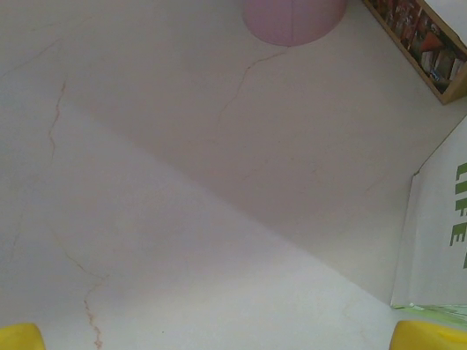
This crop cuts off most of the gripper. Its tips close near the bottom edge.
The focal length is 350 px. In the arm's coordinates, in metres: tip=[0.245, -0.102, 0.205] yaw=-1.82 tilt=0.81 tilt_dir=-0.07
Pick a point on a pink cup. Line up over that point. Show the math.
Pink cup: pixel (283, 22)
Spot straight below the gripper: (261, 335)
Error right in the image ≈ 0.039 m
Error up in the image ≈ 0.274 m
Image right, in the arm's axes = (cos(yaw), sin(yaw)) = (cos(-1.82), sin(-1.82)) = (-0.247, -0.969)
Image up, in the arm's axes = (-sin(yaw), cos(yaw)) = (0.969, -0.247)
Move = error right × image right + error up × image up = 0.039 × (-0.247, -0.969) + 0.274 × (0.969, -0.247) = (0.256, -0.105) m
Target = tip + move = (0.245, -0.102) + (0.256, -0.105) = (0.501, -0.207) m
Distance to move = √(0.256² + (-0.105)²) = 0.277 m
Lined up already (within 0.02 m)? 0.277 ≥ 0.02, so no
